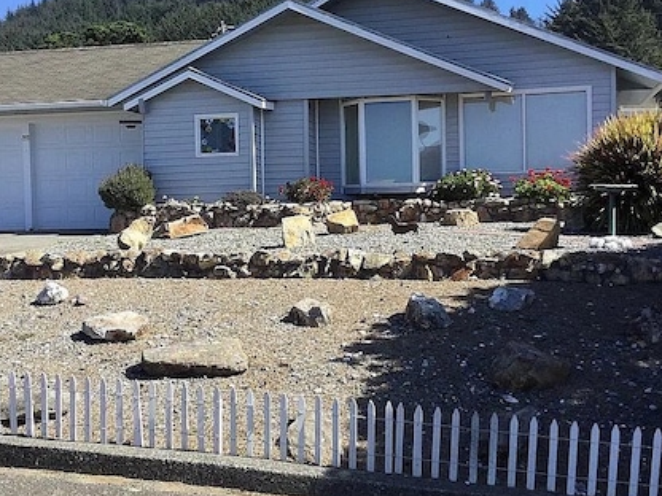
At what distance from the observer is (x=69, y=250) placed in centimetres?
1136

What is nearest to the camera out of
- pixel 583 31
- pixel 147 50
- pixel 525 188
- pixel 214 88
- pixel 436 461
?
pixel 436 461

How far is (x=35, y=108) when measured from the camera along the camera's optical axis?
18997mm

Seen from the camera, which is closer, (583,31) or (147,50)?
(147,50)

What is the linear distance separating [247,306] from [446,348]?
2223mm

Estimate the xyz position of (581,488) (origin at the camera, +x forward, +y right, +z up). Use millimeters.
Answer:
(5108, 1342, -1293)

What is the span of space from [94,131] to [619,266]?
13471 millimetres

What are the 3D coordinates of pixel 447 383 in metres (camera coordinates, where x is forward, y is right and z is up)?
(6.46, 0.80, -0.93)

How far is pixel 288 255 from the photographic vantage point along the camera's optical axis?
9922mm

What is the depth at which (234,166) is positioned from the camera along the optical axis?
58.5ft

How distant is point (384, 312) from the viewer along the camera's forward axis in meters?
8.02

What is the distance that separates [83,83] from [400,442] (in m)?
16.7

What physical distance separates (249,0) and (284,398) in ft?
230

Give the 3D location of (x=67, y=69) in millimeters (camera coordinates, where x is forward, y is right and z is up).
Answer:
(21819, -6206, 4220)

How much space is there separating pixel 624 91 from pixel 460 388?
1407 cm

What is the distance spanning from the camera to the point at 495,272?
908 centimetres

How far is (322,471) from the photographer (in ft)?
17.5

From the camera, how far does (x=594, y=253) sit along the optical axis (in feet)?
29.4

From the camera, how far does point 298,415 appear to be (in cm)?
575

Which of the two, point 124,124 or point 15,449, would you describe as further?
point 124,124

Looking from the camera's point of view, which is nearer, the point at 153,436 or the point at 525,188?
the point at 153,436

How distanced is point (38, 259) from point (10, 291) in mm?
891

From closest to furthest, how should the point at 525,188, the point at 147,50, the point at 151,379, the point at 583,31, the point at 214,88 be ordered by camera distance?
1. the point at 151,379
2. the point at 525,188
3. the point at 214,88
4. the point at 147,50
5. the point at 583,31
